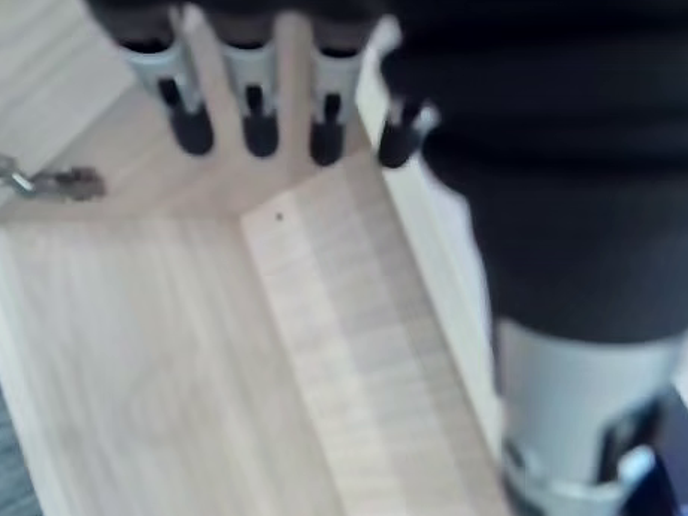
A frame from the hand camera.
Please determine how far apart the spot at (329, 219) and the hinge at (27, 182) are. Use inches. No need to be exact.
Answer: 15 inches
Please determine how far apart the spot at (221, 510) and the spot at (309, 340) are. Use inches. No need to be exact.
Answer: 10 inches
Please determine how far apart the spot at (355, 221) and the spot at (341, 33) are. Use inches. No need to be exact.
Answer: 21 inches
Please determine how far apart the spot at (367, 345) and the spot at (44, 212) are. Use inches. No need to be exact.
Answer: 17 inches
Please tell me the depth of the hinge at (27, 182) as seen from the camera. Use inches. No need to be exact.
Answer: 14 inches
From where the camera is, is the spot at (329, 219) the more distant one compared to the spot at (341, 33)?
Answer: Yes
